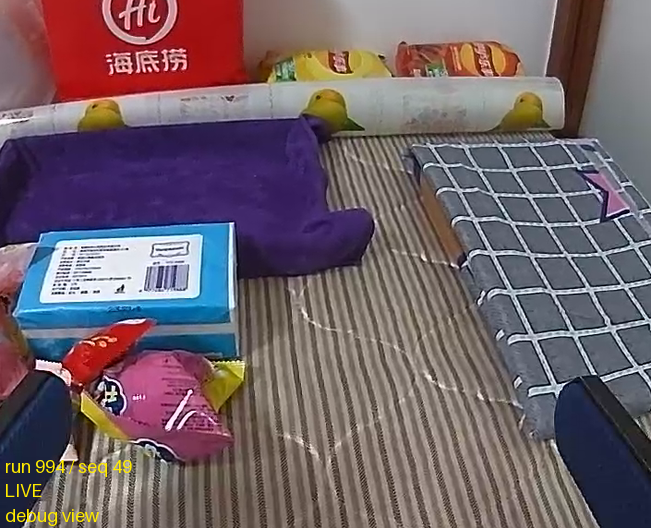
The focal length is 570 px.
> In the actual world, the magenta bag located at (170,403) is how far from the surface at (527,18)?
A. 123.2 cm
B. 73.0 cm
B.
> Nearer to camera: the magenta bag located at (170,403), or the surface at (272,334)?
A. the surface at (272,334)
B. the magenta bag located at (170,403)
B.
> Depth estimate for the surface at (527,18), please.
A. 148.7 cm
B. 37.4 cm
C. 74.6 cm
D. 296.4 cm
C.
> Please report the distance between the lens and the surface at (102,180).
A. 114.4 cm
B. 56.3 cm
B.
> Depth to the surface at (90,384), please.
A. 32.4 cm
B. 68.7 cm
A.
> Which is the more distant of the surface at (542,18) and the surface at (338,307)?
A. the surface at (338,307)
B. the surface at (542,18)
B.
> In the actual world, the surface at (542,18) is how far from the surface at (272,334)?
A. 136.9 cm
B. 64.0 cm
B.
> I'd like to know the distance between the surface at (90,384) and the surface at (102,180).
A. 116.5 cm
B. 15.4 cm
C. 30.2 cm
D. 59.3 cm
C.
